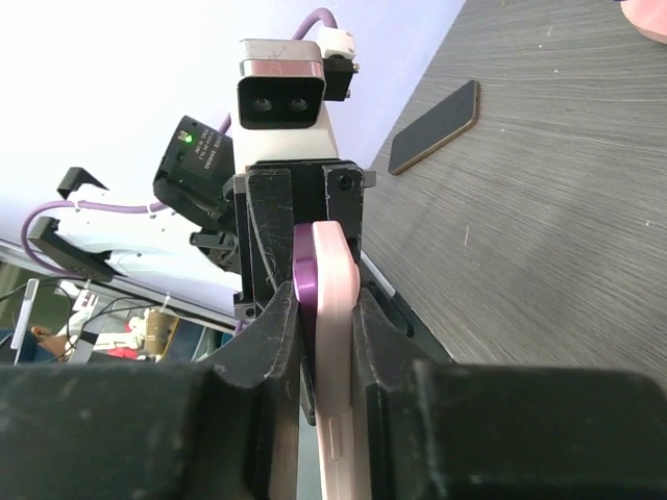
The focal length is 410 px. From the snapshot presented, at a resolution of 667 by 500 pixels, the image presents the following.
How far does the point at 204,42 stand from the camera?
2.019 feet

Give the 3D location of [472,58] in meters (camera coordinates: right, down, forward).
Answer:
(0.187, -0.259, 0.550)

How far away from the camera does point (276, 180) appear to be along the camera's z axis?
0.663 ft

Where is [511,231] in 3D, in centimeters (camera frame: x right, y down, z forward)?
(16.2, -1.6, 37.3)

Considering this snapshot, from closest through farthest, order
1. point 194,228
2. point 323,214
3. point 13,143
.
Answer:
point 323,214 < point 194,228 < point 13,143

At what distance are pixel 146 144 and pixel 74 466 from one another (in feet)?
2.31

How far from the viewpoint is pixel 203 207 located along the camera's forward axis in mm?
295

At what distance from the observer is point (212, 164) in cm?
27.8

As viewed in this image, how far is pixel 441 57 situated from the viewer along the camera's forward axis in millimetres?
629

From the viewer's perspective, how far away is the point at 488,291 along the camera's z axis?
14.52 inches

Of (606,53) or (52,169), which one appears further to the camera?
(52,169)

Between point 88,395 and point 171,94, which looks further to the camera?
point 171,94

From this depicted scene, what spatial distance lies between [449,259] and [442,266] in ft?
0.04

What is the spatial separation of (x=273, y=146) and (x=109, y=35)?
527 millimetres

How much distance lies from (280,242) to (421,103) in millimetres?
507

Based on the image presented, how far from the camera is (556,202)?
0.34m

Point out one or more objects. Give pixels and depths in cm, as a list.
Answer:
- phone (304, 273): 12.3 cm
- case (336, 302): 11.5 cm

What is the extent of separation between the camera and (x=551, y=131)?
1.236 ft
